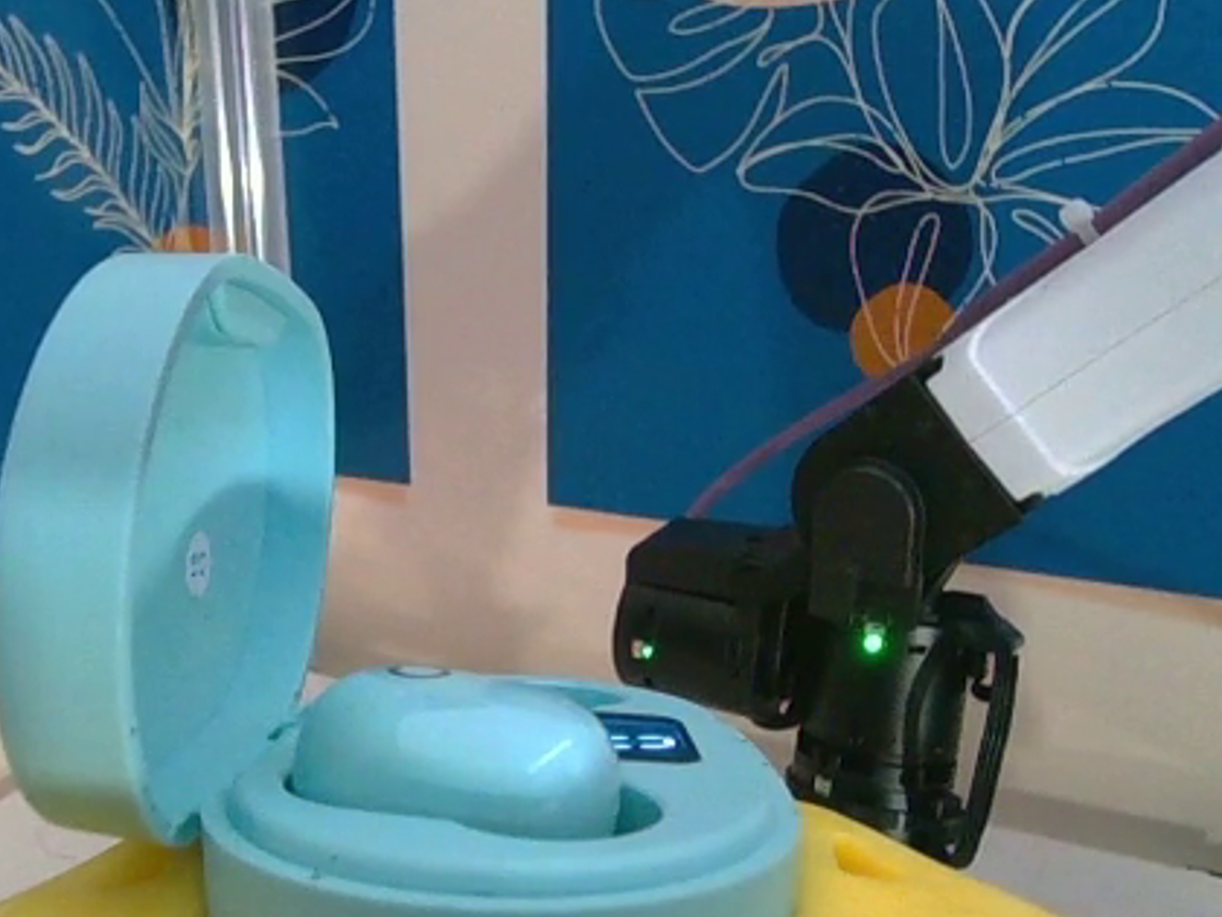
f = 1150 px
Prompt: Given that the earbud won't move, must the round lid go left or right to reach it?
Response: right

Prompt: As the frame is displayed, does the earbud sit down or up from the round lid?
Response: down

